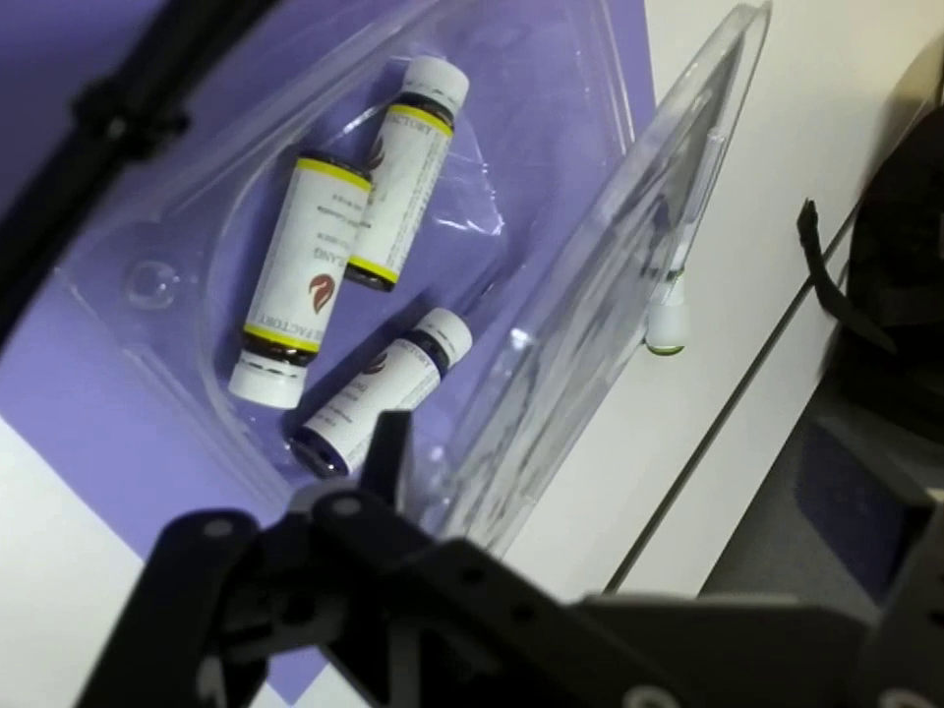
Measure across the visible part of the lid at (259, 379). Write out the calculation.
True size ~ 2.3 cm
Edge pixels: (232, 372), (303, 392)
Size in the image = sqrt((303 - 232)**2 + (392 - 372)**2) = 74 px
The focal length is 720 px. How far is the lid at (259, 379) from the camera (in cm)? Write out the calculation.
Depth = focal length * true size / size in the image = 720 * 2.3 / 74 = 22.4 cm
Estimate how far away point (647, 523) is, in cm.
53.8
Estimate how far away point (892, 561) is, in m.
0.127
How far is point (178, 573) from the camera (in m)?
0.097
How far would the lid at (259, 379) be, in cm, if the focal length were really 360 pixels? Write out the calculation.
Depth = focal length * true size / size in the image = 360 * 2.3 / 74 = 11.2 cm
